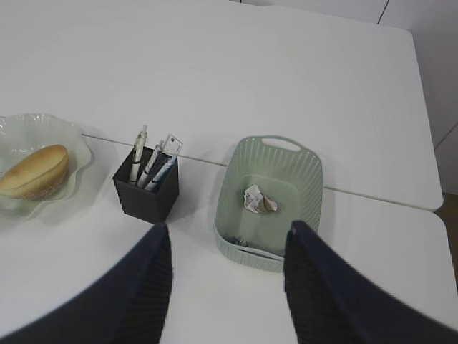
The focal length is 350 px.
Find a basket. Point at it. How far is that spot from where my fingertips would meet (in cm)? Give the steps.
Where the fingertips would meet: pixel (226, 232), depth ≈ 12.1 cm
Basket: pixel (236, 216), depth ≈ 60.8 cm
Ahead = object depth − fingertip depth = 60.8 − 12.1 = 48.7 cm
Right of the fingertips ≈ 1.2 cm
Down from the fingertips ≈ 7.4 cm
Straight-line distance = √(ahead² + right² + down²) = √(48.7² + 1.2² + 7.4²) = 49.3 cm
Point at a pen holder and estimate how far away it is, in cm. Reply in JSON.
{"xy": [147, 188], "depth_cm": 54.8}
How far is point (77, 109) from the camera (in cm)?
73.4
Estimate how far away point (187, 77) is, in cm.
81.7
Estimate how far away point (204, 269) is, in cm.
55.2
